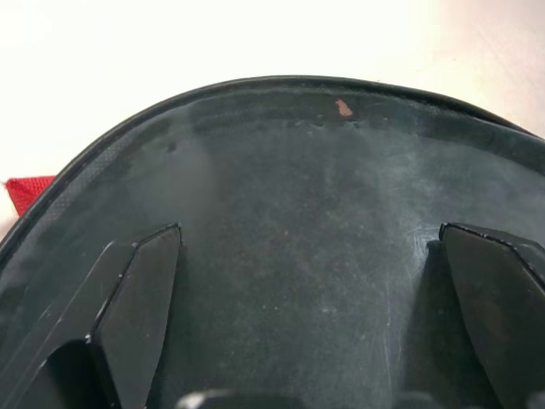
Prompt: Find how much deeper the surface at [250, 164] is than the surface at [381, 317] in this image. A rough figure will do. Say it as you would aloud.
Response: three centimetres

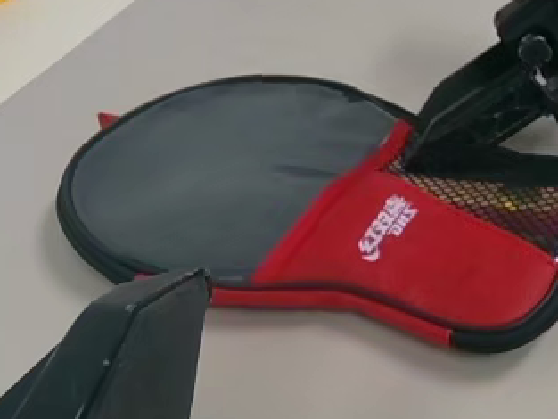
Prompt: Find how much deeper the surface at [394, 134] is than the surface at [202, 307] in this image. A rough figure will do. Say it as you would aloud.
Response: twenty-seven centimetres

